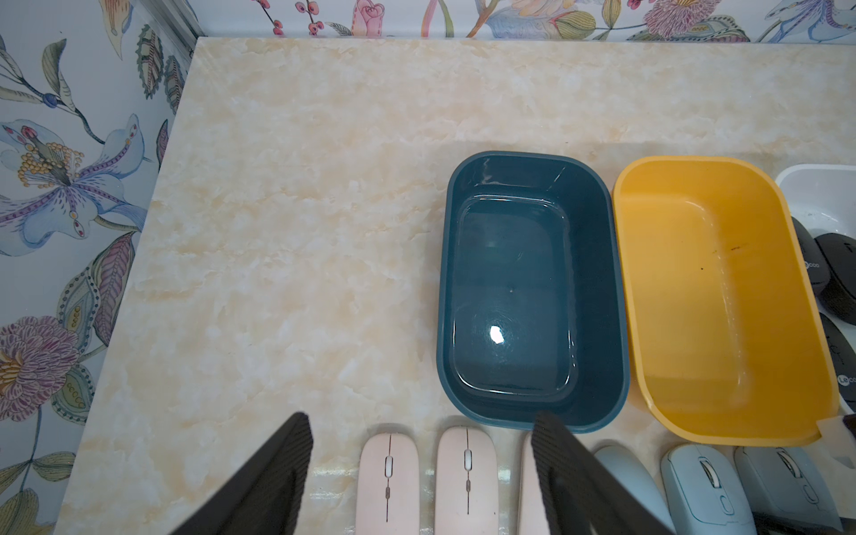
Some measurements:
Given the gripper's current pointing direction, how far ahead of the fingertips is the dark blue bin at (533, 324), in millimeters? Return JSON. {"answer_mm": 198}
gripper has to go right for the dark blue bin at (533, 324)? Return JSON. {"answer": true}
